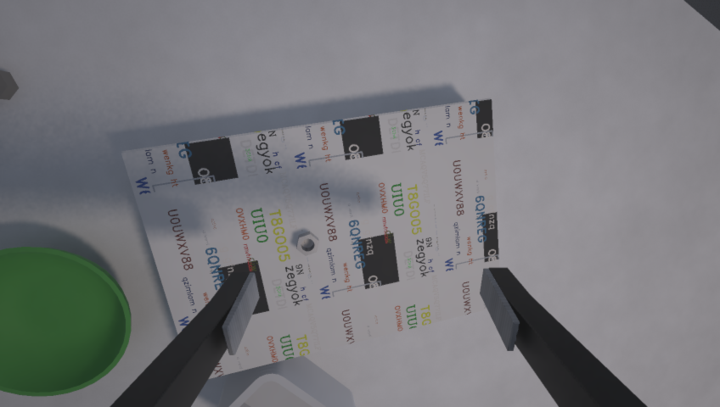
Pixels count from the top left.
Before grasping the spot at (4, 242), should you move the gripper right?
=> no
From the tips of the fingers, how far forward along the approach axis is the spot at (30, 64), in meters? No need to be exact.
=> 0.09 m
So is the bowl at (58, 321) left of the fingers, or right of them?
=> left
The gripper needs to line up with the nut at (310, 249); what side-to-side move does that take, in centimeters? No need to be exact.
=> 4 cm left
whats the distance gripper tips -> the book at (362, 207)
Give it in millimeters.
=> 73 mm
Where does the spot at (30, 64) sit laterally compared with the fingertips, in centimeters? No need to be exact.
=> 20 cm left
